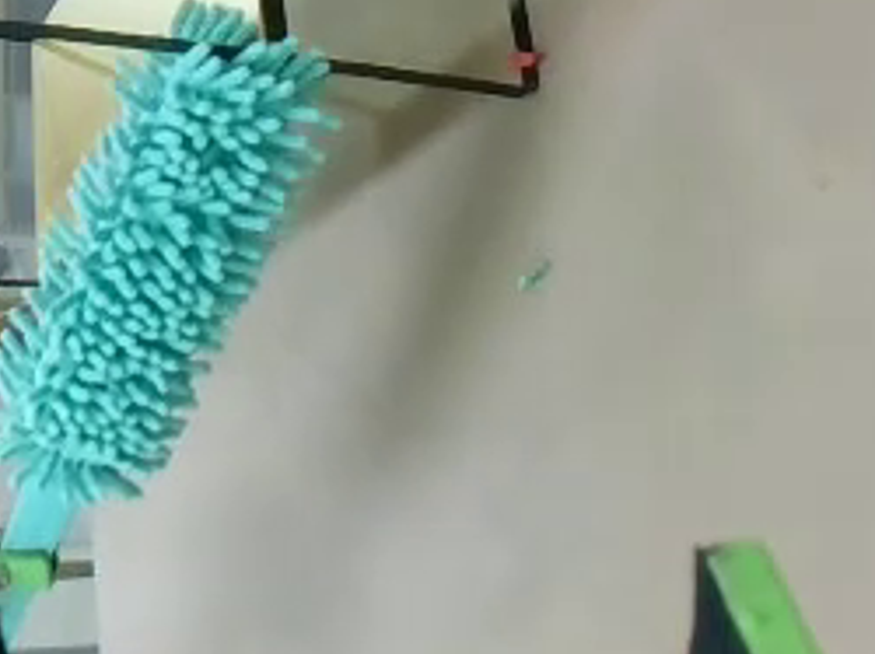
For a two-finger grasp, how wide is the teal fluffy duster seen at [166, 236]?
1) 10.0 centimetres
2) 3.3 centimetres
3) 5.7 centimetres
1
